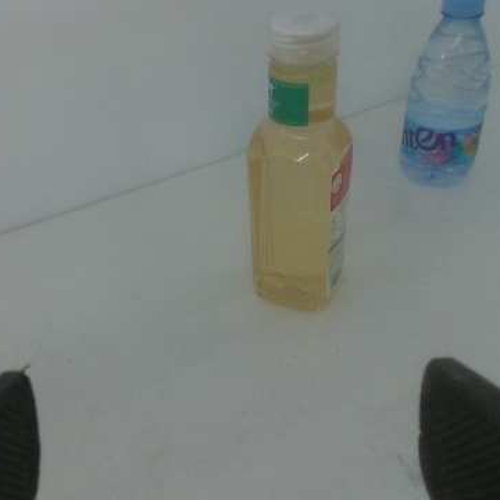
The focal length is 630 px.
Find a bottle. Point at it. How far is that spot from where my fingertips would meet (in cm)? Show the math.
Where the fingertips would meet: pixel (229, 414), depth ~ 11.9 cm
Bottle: pixel (302, 140), depth ~ 37.1 cm
Forward = object depth - fingertip depth = 37.1 - 11.9 = 25.2 cm
Right of the fingertips ~ 5.1 cm
Down from the fingertips ~ -9.6 cm
Total distance = sqrt(forward**2 + right**2 + down**2) = sqrt(25.2**2 + 5.1**2 + (-9.6)**2) = 27.4 cm
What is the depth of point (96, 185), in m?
0.598
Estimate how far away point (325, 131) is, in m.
0.374
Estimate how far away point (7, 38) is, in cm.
48.3
